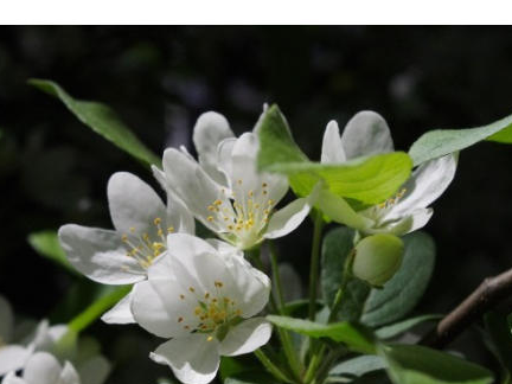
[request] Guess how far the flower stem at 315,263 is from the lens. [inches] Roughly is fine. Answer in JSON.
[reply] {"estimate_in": 11}
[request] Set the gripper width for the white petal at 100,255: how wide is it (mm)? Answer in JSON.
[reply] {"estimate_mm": 12}
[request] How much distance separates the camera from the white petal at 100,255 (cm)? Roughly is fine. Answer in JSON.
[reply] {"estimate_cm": 30}
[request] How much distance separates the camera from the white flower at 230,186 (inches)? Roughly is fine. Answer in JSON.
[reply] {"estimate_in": 11}
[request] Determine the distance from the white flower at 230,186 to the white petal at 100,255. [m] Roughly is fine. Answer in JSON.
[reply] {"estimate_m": 0.04}
